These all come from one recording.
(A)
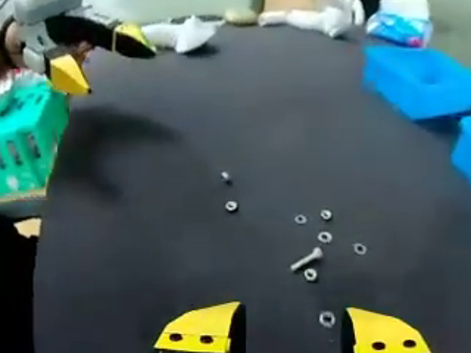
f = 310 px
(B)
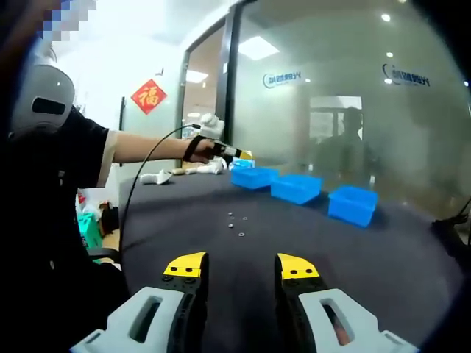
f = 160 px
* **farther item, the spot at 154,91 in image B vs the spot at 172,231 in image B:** spot at 154,91 in image B
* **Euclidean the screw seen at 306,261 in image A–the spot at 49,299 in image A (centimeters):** 19
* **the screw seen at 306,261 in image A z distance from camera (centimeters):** 21
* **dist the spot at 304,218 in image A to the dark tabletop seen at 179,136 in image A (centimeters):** 15
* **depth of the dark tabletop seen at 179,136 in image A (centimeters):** 31
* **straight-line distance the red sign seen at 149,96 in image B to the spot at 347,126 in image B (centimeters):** 188
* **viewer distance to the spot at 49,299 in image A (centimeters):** 18
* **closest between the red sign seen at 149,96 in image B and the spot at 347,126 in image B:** spot at 347,126 in image B
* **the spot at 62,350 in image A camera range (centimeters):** 16
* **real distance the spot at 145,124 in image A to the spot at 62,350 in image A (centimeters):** 24
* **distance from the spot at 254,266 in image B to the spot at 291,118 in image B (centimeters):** 69
